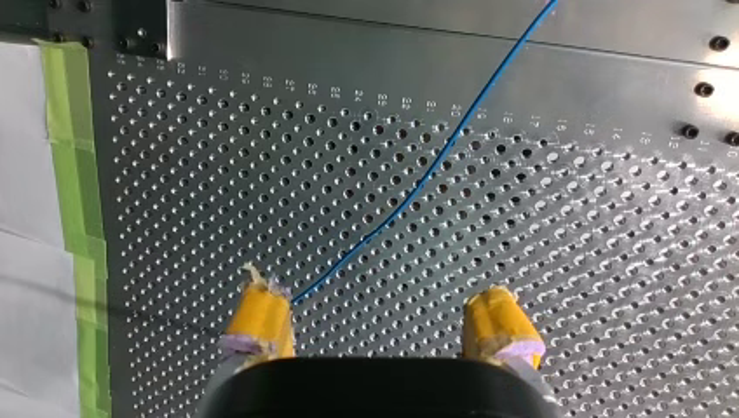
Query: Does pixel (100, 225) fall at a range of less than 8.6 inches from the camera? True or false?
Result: false
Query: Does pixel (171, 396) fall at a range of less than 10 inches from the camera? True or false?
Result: false
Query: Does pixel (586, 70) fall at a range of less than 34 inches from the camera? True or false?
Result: true
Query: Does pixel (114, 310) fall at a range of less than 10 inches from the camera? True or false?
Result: false
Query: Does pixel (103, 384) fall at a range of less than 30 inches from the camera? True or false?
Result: true
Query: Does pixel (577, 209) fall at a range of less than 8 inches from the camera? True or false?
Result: false
